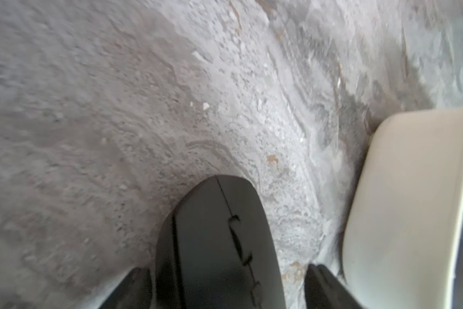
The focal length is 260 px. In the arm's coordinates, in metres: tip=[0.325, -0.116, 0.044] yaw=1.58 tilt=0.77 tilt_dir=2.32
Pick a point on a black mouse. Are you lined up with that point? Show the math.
Black mouse: at (217, 232)
Spot straight below the gripper: (228, 274)
Gap right in the picture ≈ -0.001 m
Gap up in the picture ≈ 0.013 m
Picture right, in the arm's axes = (cos(yaw), sin(yaw)) = (cos(1.58), sin(1.58)) = (-0.009, 1.000)
Picture up, in the arm's axes = (-sin(yaw), cos(yaw)) = (-1.000, -0.009)
Move = gap right · picture right + gap up · picture up = -0.001 · (-0.009, 1.000) + 0.013 · (-1.000, -0.009) = (-0.013, -0.001) m
Goal = tip + move = (0.325, -0.116) + (-0.013, -0.001) = (0.312, -0.117) m
Length of the move = √((-0.013)² + (-0.001)²) = 0.013 m
Lined up (within 0.02 m)? 0.013 < 0.02, so yes
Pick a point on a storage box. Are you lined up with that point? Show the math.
Storage box: at (405, 192)
Spot straight below the gripper: (228, 274)
Gap right in the picture ≈ 0.122 m
Gap up in the picture ≈ 0.015 m
Picture right, in the arm's axes = (cos(yaw), sin(yaw)) = (cos(1.58), sin(1.58)) = (-0.009, 1.000)
Picture up, in the arm's axes = (-sin(yaw), cos(yaw)) = (-1.000, -0.009)
Move = gap right · picture right + gap up · picture up = 0.122 · (-0.009, 1.000) + 0.015 · (-1.000, -0.009) = (-0.016, 0.122) m
Goal = tip + move = (0.325, -0.116) + (-0.016, 0.122) = (0.309, 0.006) m
Length of the move = √((-0.016)² + 0.122²) = 0.123 m
Lined up (within 0.02 m)? 0.123 ≥ 0.02, so no
